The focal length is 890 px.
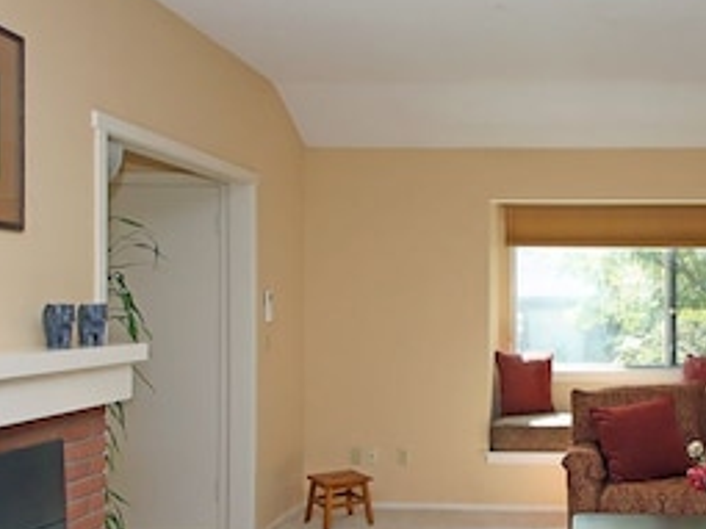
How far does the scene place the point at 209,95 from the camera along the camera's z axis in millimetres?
4576

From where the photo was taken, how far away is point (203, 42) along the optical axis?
14.9 ft

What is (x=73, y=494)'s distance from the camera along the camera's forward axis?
3306 millimetres

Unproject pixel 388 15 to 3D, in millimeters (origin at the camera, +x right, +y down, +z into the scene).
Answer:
(181, -1083, 4046)

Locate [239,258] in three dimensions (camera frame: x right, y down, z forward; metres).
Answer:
(-0.57, -0.02, 5.11)

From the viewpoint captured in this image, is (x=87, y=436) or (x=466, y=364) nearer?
(x=87, y=436)

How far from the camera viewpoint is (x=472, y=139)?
570 cm

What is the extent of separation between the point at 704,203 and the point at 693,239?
0.40 m

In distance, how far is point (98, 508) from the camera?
3430mm

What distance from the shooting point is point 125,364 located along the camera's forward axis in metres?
3.46

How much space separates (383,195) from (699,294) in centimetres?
237

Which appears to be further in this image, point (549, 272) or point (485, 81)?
point (549, 272)

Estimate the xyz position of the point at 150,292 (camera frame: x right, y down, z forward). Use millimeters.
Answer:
(-1048, 163, 5216)

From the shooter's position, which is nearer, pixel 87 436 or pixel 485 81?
pixel 87 436

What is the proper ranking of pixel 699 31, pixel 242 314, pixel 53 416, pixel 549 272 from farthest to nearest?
1. pixel 549 272
2. pixel 242 314
3. pixel 699 31
4. pixel 53 416

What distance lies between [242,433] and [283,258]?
3.71 ft

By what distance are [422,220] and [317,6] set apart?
2086mm

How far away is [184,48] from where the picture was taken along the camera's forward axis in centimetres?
431

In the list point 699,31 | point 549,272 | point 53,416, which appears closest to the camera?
point 53,416

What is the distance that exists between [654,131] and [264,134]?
7.62ft

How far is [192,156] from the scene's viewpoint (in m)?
4.35

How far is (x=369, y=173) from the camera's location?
19.5 ft

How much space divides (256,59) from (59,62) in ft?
5.52
